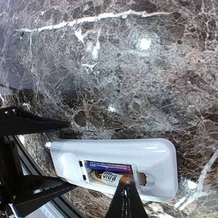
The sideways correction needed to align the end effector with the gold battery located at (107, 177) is 0.6 in left.
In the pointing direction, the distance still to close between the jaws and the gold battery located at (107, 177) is 0.6 in.
